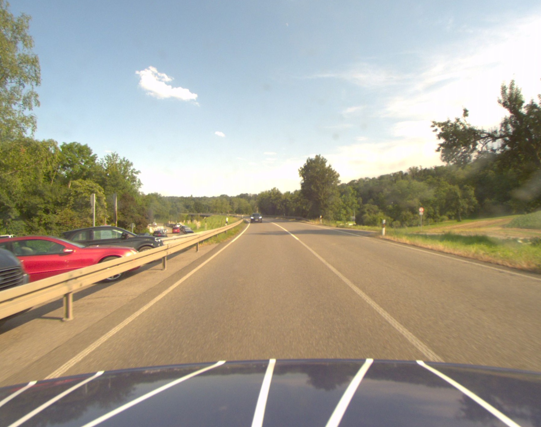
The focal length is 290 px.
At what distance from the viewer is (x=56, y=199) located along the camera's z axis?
46599 millimetres

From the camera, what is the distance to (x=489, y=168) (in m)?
17.2

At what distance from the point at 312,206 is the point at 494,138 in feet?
107

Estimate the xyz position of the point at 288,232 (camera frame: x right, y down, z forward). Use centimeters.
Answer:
(147, 156, 2294)

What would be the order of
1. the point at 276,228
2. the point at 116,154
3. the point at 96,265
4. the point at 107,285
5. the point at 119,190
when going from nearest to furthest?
the point at 107,285
the point at 96,265
the point at 276,228
the point at 119,190
the point at 116,154

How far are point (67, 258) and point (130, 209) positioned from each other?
5422 cm

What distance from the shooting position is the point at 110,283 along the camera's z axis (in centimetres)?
538

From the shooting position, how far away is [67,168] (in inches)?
2389

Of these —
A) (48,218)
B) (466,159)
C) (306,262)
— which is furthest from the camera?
(48,218)

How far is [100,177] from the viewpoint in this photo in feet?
223

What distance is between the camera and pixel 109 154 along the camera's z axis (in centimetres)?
7282

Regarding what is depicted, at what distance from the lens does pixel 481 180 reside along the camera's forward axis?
1771 centimetres

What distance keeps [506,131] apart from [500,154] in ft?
4.89

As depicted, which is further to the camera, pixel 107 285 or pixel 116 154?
pixel 116 154

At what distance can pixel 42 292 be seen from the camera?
3.80 m

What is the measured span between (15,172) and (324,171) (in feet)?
117

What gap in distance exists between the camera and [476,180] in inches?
711

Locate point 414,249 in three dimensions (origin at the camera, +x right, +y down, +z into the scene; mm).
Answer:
(5920, 1485, 11749)

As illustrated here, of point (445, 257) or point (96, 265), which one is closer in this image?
point (96, 265)

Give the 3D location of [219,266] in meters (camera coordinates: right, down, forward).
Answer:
(-1.65, 1.74, 9.31)

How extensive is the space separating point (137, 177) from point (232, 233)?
67724 mm

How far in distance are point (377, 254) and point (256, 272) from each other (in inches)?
199

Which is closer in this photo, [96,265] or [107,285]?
[107,285]
